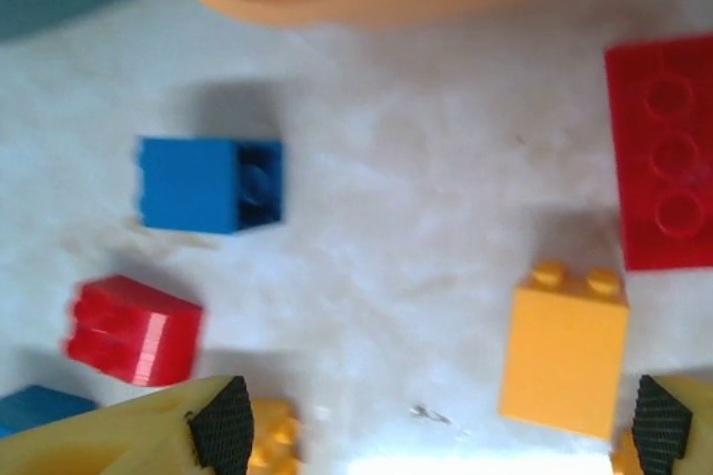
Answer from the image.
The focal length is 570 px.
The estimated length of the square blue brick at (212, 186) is 48 millimeters.
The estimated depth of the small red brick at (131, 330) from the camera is 216 millimeters.
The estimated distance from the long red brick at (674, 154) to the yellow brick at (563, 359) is 64 millimeters.
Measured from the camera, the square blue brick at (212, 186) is 186 millimeters away.
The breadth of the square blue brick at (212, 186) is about 32 millimeters.
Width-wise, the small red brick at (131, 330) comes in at 36 millimeters.
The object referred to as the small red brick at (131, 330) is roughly 53 millimeters long.
